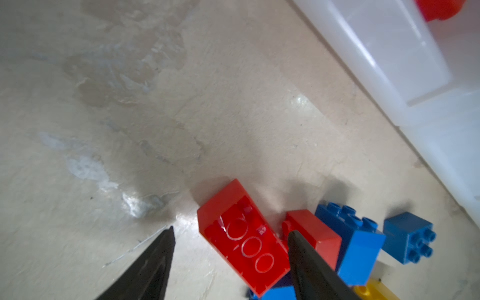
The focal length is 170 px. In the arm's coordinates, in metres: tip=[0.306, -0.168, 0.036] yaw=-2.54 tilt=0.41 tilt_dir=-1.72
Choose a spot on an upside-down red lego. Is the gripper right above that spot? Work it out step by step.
Upside-down red lego: at (241, 244)
Where the gripper would land: (230, 241)
Error right in the image ~ 0.007 m
Error up in the image ~ -0.004 m
Image right, in the arm's axes = (cos(yaw), sin(yaw)) = (cos(-2.54), sin(-2.54)) = (-0.824, -0.566)
Image up, in the arm's axes = (-sin(yaw), cos(yaw)) = (0.566, -0.824)
Move = error right * image right + error up * image up = 0.007 * (-0.824, -0.566) + (-0.004) * (0.566, -0.824) = (-0.008, -0.001) m
Goal = tip + move = (0.306, -0.168) + (-0.008, -0.001) = (0.298, -0.169) m
Distance to move = sqrt((-0.008)**2 + (-0.001)**2) = 0.008 m
Lined up (within 0.02 m)? 0.008 < 0.02, so yes
